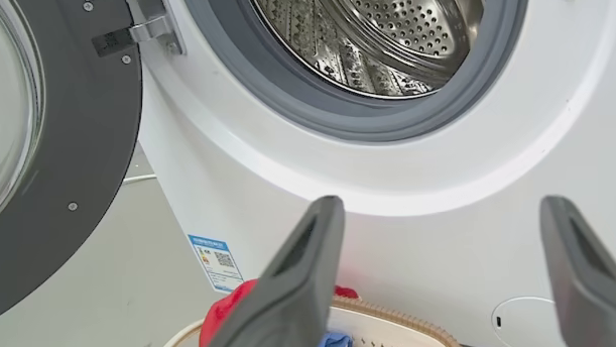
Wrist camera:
### In this image, which is closer: pixel <477, 215> or pixel <338, 180>?
pixel <477, 215>

### Out of pixel <140, 38> and pixel <388, 60>, which one is the farther away?
pixel <388, 60>

### Please estimate how far pixel <67, 46> lies from pixel <338, 180>. I need it in centimeters. Round it.
28cm

### Depth reading at pixel <67, 46> in centimeters? Round it.
52cm

### Depth to pixel <261, 153>, please. I need it in centimeters. Round it.
61cm

### Estimate the distance between the camera and pixel <159, 141>. I need it in centimeters. Round it.
66cm

### How far apart, point to point, are pixel <388, 60> and pixel <140, 38> in centimeters? Round it.
38cm

